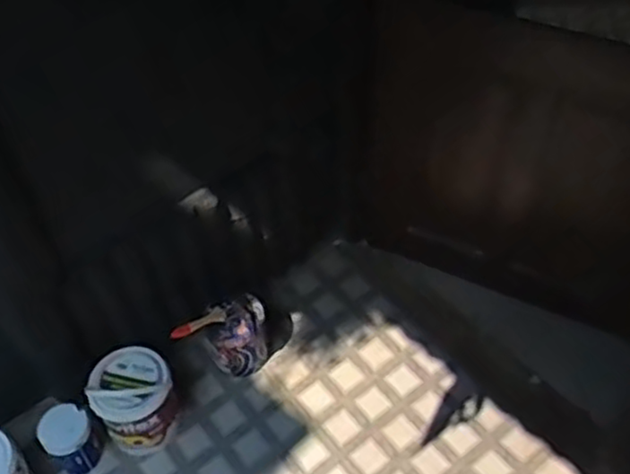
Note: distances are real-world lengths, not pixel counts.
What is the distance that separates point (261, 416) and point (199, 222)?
51.3cm

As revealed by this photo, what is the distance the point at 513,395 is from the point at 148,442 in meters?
1.04

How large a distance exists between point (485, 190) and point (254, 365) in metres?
0.76

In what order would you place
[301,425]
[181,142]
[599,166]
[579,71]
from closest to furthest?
[579,71] < [599,166] < [301,425] < [181,142]

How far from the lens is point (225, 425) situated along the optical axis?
5.828ft

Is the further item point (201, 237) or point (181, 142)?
point (181, 142)

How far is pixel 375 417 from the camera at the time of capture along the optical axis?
178.8 centimetres

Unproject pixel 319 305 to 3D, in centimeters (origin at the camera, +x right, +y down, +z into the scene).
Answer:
(1.3, 19.6, 203.0)

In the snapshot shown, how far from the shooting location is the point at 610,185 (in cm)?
163.0

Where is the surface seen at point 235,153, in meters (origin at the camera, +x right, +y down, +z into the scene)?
(-0.226, -0.235, 2.007)

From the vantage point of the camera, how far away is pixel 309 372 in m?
1.88

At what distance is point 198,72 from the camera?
1.93 metres

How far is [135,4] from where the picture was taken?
1.89m

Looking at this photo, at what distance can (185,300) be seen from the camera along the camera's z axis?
1806 millimetres

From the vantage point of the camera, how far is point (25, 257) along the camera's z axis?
139.0 centimetres

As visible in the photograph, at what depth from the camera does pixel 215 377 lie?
1.85 m

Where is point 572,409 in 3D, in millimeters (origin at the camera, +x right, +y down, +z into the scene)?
(720, 483, 1998)

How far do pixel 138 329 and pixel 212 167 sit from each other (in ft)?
1.76

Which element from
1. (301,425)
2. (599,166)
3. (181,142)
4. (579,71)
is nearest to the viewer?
(579,71)

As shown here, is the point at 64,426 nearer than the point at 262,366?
Yes

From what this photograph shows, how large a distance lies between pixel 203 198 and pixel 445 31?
2.193 ft

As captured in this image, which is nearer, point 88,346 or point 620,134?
point 620,134

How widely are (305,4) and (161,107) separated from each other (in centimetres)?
57.7
